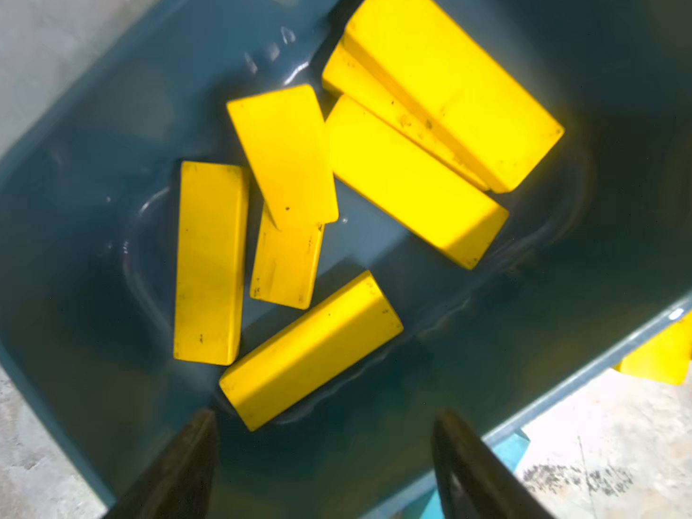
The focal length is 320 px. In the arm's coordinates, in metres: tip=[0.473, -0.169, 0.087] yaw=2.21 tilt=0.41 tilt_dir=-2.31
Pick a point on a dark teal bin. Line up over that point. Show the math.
Dark teal bin: at (629, 38)
Where the gripper would land: (334, 341)
Offset right in the picture ≈ 0.100 m
Offset up in the picture ≈ 0.111 m
Picture right, in the arm's axes = (cos(yaw), sin(yaw)) = (cos(2.21), sin(2.21)) = (-0.597, 0.803)
Picture up, in the arm's axes = (-sin(yaw), cos(yaw)) = (-0.803, -0.597)
Move = offset right * picture right + offset up * picture up = 0.100 * (-0.597, 0.803) + 0.111 * (-0.803, -0.597) = (-0.149, 0.014) m
Target = tip + move = (0.473, -0.169) + (-0.149, 0.014) = (0.324, -0.155) m
Length of the move = sqrt((-0.149)^2 + 0.014^2) = 0.150 m
Lined up before the move (within 0.02 m)? 0.150 >= 0.02, so no
